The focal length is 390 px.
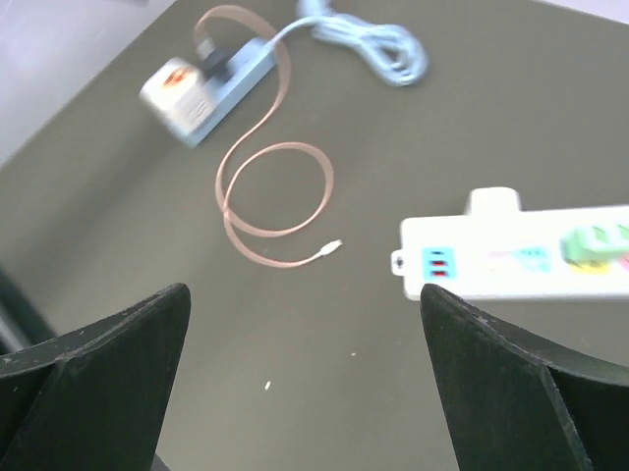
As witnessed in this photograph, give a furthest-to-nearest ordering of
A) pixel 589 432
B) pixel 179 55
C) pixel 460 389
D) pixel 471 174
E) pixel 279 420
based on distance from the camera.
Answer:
pixel 179 55 > pixel 471 174 > pixel 279 420 > pixel 460 389 > pixel 589 432

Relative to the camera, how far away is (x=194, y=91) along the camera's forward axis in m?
0.457

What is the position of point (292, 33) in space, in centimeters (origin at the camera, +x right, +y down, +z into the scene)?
(-3.3, -30.4, 56.6)

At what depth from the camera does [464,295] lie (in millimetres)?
352

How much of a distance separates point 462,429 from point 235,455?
313 millimetres

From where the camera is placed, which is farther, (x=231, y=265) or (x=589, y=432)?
(x=231, y=265)

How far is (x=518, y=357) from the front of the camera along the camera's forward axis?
0.080 metres

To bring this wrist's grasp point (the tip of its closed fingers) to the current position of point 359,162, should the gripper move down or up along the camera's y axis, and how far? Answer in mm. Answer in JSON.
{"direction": "up", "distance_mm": 111}

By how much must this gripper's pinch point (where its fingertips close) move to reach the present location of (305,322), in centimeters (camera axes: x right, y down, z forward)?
(-0.6, 6.6, 24.6)

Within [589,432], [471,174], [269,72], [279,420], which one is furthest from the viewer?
[269,72]

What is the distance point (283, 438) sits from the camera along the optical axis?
1.170 feet

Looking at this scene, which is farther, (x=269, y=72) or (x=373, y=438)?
(x=269, y=72)

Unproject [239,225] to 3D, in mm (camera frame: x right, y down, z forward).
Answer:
(-89, -16, 455)

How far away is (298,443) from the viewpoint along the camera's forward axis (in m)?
0.352

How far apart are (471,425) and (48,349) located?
10.6cm

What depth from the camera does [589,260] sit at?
0.323 meters

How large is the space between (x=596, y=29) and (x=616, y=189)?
0.730ft

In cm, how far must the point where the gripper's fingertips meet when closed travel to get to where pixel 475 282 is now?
24.9

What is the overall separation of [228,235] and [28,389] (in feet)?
1.290

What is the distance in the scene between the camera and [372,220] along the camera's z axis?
424 mm

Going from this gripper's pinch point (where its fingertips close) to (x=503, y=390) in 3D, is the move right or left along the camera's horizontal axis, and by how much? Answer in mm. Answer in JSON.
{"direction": "right", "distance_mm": 46}

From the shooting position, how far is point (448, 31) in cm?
50.8

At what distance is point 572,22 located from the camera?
1.557 ft

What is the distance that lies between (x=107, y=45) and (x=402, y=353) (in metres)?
0.707

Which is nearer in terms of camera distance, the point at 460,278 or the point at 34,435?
the point at 34,435

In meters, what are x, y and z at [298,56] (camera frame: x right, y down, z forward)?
(-0.023, -0.260, 0.545)

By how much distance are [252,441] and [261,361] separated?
0.073 m
